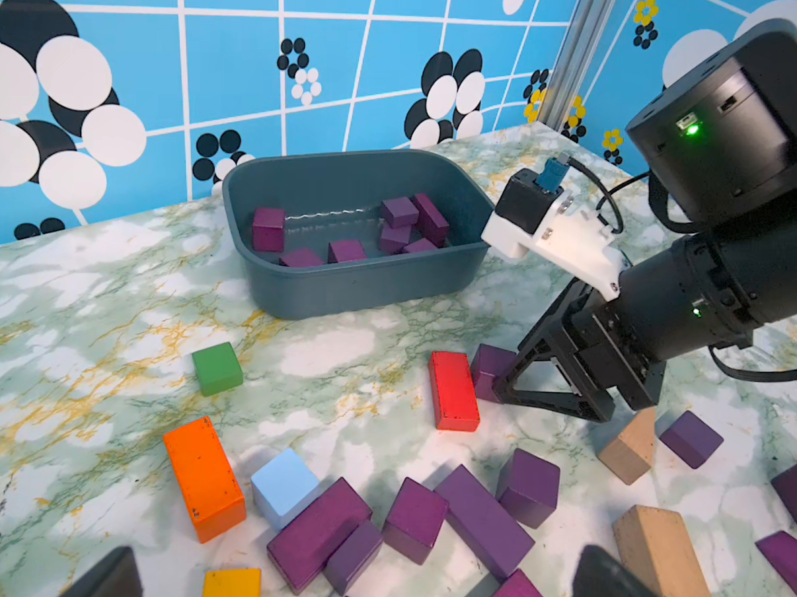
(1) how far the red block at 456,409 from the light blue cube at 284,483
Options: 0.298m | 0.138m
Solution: 0.138m
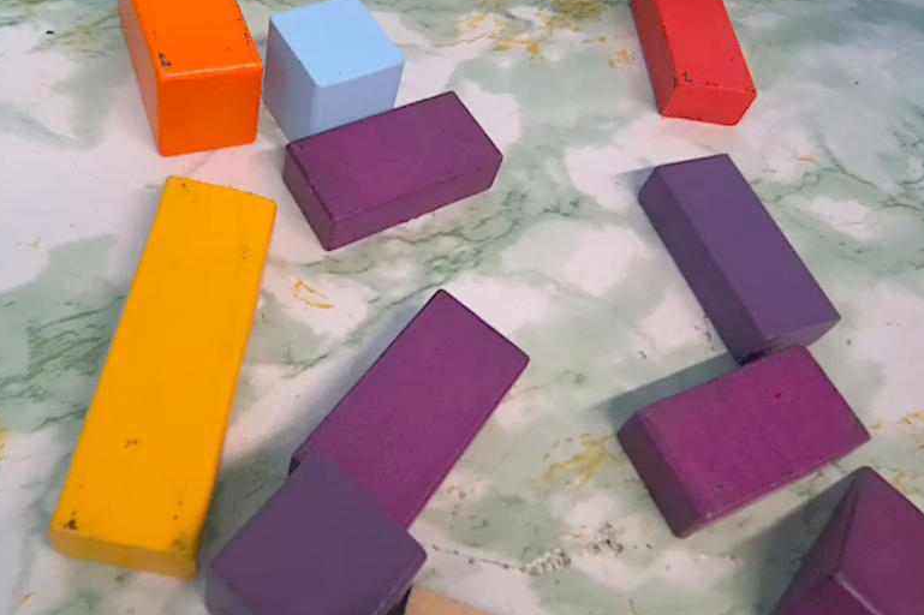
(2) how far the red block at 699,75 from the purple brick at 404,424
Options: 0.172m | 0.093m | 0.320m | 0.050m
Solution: 0.172m
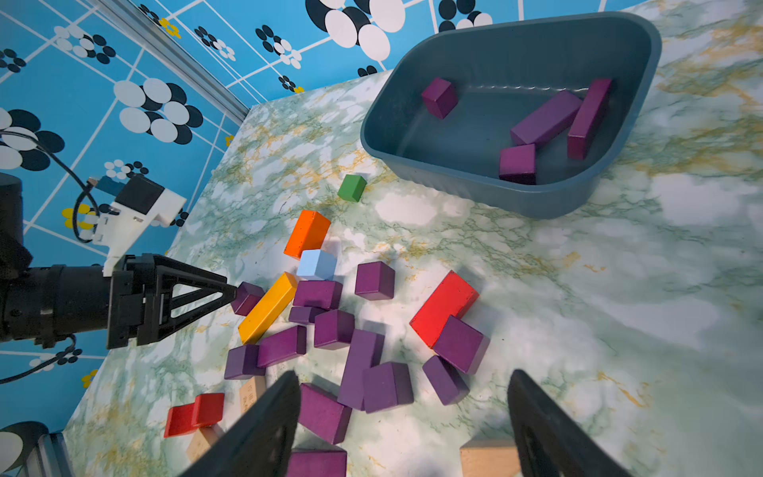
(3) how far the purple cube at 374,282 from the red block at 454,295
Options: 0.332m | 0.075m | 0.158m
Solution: 0.075m
